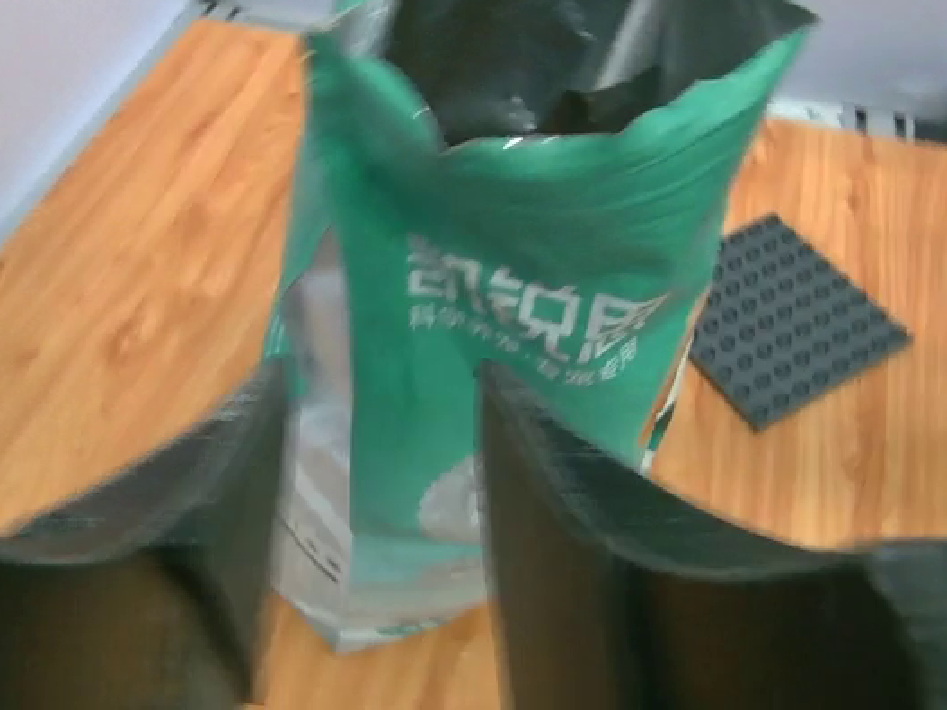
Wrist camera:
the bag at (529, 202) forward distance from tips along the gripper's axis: 20mm
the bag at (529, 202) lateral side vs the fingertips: right
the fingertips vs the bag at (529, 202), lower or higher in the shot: lower
